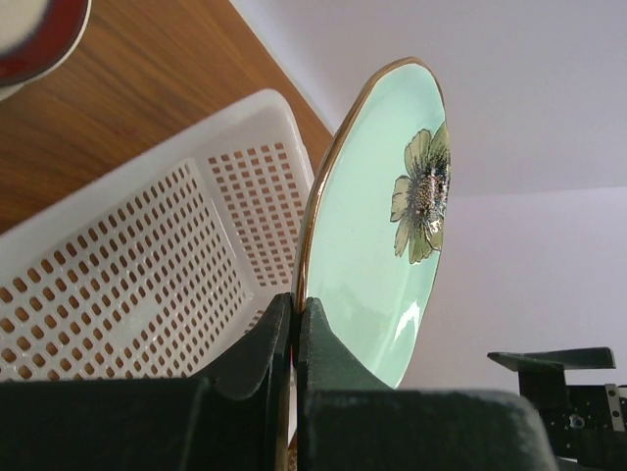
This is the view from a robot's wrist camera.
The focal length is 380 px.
Q1. Work out whether point column 347, row 320 or point column 498, row 94 is the more distant one.
A1. point column 498, row 94

Q2. What is the depth value of point column 538, row 65, in millimeters? No need to be exact. Just the number.
A2. 530

Q3. Checking: how far is point column 347, row 320 from point column 538, row 65, in millimeters? No need to be exact. Just the number.
A3. 529

Q4. Where along the depth axis is point column 98, row 207, counting from the camera, in millimeters? No need to be exact. Just the number.
A4. 178

